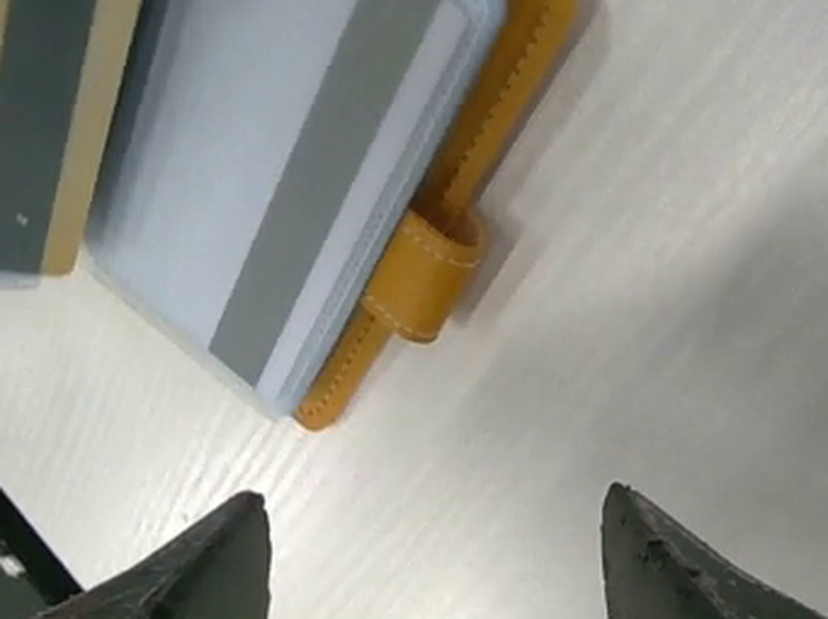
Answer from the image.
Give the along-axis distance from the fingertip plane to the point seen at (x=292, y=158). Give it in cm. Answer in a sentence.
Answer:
Ignoring sideways offset, the point seen at (x=292, y=158) is ahead of the fingertips along the tool axis by 5.8 centimetres.
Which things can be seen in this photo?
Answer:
There is a clear plastic sleeve with a grey stripe, a tan stitched strap with a loop, part of a dark grey and tan flat item, and two dark gripper fingers.
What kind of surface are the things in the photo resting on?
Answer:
They are resting on a pale, whitish surface with a faint streaky grain.
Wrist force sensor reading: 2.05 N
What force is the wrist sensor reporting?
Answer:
The wrist sensor is reporting 2.05 N.
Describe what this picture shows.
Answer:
A close view from above shows a clear plastic sleeve with a grey stripe beside a stitched tan strap on a pale surface, with two dark gripper fingertips at the bottom edge.
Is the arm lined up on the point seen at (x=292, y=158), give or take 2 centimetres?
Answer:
no
